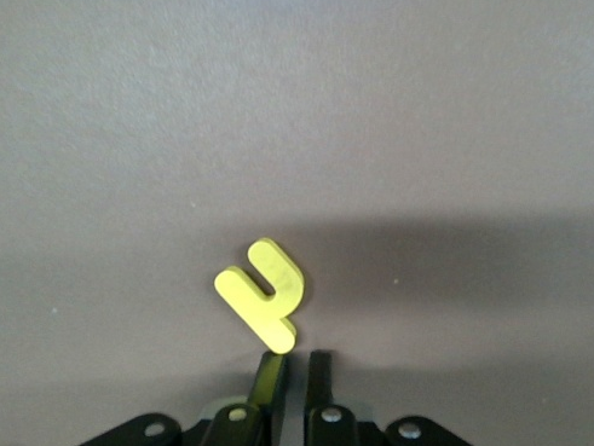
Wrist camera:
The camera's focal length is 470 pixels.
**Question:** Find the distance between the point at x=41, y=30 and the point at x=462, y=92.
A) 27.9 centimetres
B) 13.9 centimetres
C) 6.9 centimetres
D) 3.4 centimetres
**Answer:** B)

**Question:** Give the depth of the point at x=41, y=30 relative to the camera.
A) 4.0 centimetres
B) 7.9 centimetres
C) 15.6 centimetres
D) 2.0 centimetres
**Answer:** C)

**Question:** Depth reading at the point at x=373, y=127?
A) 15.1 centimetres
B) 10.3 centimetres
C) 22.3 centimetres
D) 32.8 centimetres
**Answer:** A)

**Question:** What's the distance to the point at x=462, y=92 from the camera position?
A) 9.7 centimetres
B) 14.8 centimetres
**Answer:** B)

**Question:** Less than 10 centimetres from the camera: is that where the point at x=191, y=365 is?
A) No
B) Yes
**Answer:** A)

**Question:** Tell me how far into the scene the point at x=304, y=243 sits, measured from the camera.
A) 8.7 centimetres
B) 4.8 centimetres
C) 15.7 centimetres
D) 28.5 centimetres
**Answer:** C)

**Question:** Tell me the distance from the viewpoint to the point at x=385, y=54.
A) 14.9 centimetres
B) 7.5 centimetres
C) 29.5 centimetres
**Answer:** A)

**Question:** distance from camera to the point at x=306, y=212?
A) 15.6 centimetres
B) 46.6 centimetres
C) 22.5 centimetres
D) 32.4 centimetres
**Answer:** A)

